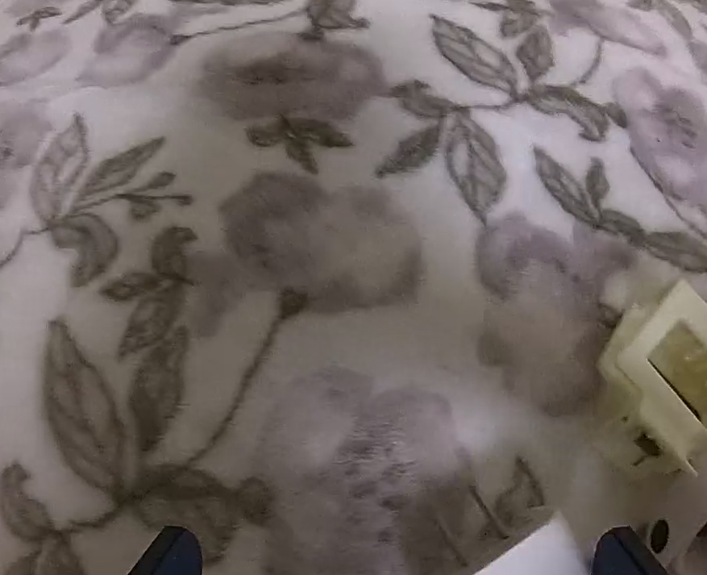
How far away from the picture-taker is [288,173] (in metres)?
0.162

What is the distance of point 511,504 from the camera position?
0.398ft

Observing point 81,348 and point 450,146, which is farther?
point 450,146

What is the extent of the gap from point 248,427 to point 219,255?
5.4cm

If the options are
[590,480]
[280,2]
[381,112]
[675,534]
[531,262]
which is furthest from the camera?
[280,2]

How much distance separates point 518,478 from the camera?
0.407 ft

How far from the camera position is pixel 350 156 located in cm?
16.4

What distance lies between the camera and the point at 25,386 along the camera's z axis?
5.29 inches

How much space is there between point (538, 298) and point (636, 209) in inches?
2.30

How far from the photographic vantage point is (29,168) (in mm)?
168

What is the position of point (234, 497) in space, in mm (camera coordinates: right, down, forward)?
(-33, 55, 123)

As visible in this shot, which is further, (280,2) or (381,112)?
(280,2)

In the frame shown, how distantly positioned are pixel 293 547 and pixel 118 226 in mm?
117

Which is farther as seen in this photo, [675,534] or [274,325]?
[274,325]

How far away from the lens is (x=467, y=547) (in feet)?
0.384

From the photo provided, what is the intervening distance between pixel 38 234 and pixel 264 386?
10.7 centimetres

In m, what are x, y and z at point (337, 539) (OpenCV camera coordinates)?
(-0.005, 0.066, 0.118)

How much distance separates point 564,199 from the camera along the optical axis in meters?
0.159

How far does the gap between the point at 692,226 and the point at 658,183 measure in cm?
2.1

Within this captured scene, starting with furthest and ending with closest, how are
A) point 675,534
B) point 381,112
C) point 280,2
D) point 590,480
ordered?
1. point 280,2
2. point 381,112
3. point 590,480
4. point 675,534

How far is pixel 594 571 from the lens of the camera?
0.304 ft

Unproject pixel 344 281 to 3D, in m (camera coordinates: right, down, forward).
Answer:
(-0.003, -0.002, 0.147)
